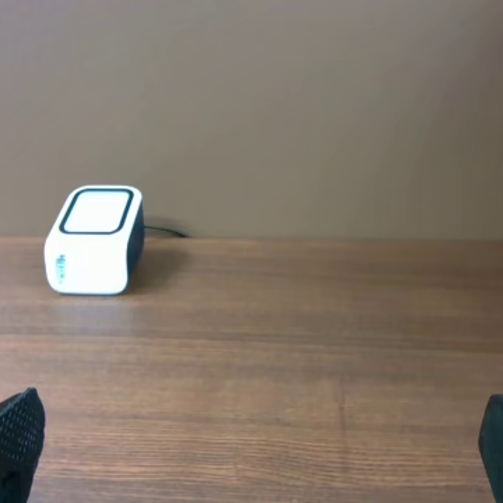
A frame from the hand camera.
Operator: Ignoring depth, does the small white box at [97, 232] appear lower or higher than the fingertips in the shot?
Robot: The small white box at [97, 232] is higher in the shot.
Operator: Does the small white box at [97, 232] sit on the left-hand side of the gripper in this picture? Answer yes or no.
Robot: Yes
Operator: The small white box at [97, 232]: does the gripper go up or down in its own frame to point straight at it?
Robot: Go down.
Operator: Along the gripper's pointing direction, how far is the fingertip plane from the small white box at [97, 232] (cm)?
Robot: 38.2 centimeters along the approach axis.
